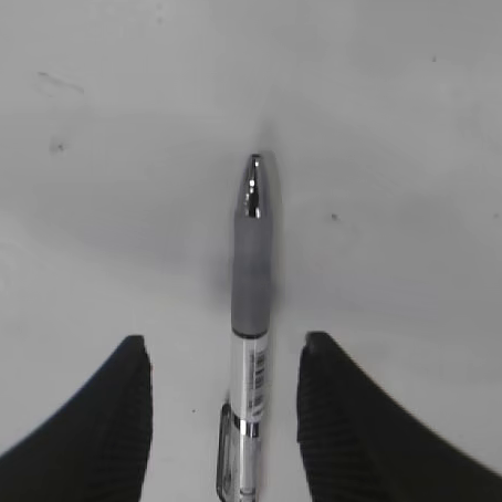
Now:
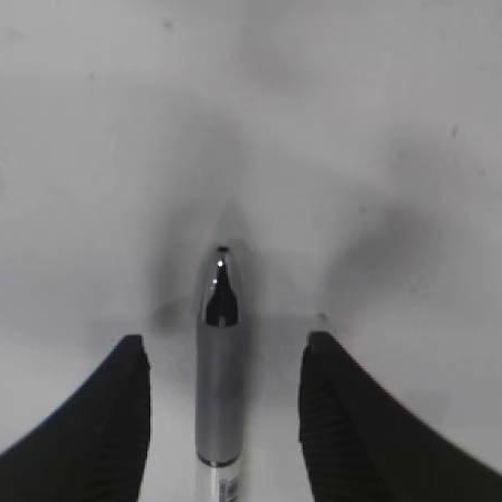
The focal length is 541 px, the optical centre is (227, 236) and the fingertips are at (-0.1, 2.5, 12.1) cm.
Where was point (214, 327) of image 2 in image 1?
[250, 218]
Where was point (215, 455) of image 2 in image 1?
[247, 326]
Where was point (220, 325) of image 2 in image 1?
[256, 215]
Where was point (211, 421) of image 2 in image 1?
[245, 295]
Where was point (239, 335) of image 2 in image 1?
[268, 230]
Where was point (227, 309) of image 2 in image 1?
[260, 204]
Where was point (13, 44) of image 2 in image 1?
out of view
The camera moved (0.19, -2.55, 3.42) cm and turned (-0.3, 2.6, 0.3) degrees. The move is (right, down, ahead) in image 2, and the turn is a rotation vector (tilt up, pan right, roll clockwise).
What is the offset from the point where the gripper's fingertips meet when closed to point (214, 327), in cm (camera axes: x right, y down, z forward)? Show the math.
Same point in image 1: (250, 218)
Lens distortion: small
Corrected for the turn = (250, 218) rotated by (0.3, -2.6, -0.3) degrees = (225, 215)
Parallax in y = 215 − 327 = -112 px
Pixels from centre = 215 − 236 = -21 px
Depth = (focal length × move down − pixels from centre × move ahead) / parallax = (541 × (-2.55) − (-21) × 3.42) / (-112) = (-1379.55 − (-71.82)) / (-112) = -1307.73 / (-112) = 11.7 cm
Right of the camera = (x − centre x) × depth / focal length = (214 − 227) × 11.7 / 541 = -0.3 cm
Down from the camera = (y − centre y) × depth / focal length = (327 − 236) × 11.7 / 541 = 2.0 cm
From the fingertips = (right, down, depth) − fingertips = (-0.3, 2.0, 11.7) − (-0.1, 2.5, 12.1) = (-0.2, -0.5, -0.4) cm
Would the fingertips close on that exact spot? yes
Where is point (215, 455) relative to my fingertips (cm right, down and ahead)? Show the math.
Same point in image 1: (247, 326)
Lens distortion: small
Corrected for the turn = (247, 326) rotated by (0.3, -2.6, -0.3) degrees = (223, 323)
Parallax in y = 323 − 455 = -132 px
Pixels from centre = 323 − 236 = 87 px
Depth = (focal length × move down − pixels from centre × move ahead) / parallax = (541 × (-2.55) − 87 × 3.42) / (-132) = (-1379.55 − 297.54) / (-132) = -1677.09 / (-132) = 12.7 cm
Right of the camera = (x − centre x) × depth / focal length = (215 − 227) × 12.7 / 541 = -0.3 cm
Down from the camera = (y − centre y) × depth / focal length = (455 − 236) × 12.7 / 541 = 5.1 cm
From the fingertips = (right, down, depth) − fingertips = (-0.3, 5.1, 12.7) − (-0.1, 2.5, 12.1) = (-0.2, 2.6, 0.6) cm
Would the fingertips close on that exact spot? no
